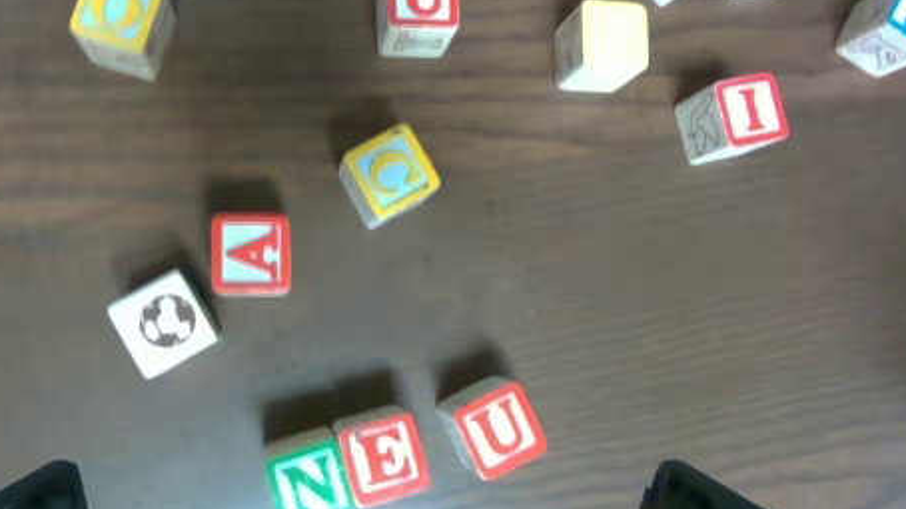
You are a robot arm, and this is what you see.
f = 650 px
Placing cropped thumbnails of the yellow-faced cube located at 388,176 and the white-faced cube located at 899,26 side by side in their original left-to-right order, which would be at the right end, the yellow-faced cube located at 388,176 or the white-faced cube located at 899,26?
the white-faced cube
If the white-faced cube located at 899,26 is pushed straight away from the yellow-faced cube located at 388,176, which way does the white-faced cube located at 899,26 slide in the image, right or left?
right
